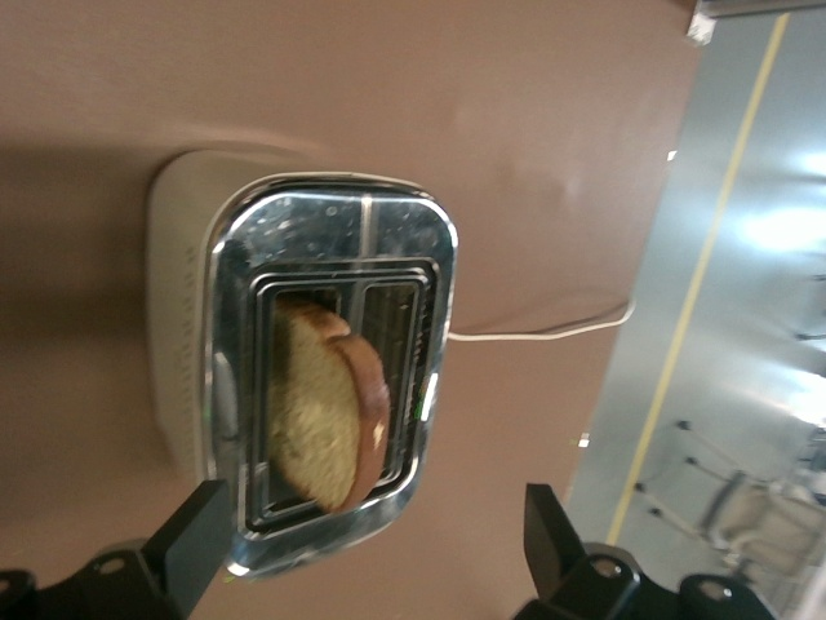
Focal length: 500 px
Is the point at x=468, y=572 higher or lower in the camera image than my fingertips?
Lower
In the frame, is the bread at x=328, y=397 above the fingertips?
Yes
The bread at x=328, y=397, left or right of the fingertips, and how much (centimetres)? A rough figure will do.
3 centimetres left
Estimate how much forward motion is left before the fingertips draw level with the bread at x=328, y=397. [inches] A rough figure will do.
Roughly 4 inches
